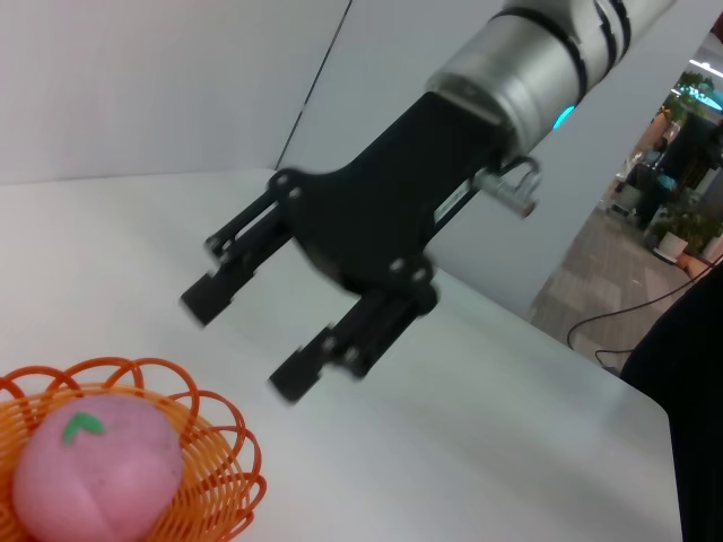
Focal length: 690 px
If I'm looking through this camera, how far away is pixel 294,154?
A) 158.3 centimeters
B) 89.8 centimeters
B) 89.8 centimeters
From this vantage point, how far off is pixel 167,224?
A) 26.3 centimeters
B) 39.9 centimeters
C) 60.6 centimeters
C) 60.6 centimeters
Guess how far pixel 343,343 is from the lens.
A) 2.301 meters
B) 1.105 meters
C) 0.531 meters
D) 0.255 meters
D) 0.255 meters
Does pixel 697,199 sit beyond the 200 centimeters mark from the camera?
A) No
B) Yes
B) Yes
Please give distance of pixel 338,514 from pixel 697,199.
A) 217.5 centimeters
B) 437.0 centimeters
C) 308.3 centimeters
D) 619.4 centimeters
B) 437.0 centimeters
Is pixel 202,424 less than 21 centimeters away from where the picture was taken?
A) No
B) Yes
A) No
